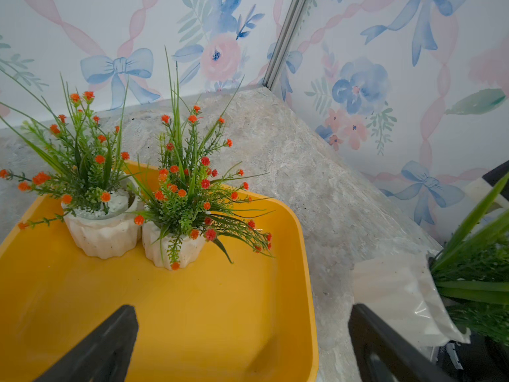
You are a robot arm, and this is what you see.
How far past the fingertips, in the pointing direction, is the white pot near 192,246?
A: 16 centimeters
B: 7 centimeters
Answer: A: 16 centimeters
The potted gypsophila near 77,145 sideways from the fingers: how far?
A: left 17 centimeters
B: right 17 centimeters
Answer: A: left 17 centimeters
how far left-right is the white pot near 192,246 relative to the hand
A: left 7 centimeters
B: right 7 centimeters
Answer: A: left 7 centimeters
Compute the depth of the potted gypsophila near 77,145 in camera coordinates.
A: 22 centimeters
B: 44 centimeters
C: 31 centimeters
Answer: A: 22 centimeters
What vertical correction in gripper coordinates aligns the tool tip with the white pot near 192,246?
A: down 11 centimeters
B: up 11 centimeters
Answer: A: down 11 centimeters
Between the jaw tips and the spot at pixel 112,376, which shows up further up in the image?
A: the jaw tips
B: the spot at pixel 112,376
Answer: A: the jaw tips
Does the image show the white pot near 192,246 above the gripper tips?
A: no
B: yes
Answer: B: yes
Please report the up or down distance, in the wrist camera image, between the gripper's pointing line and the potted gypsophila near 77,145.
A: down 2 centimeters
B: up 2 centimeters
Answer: B: up 2 centimeters
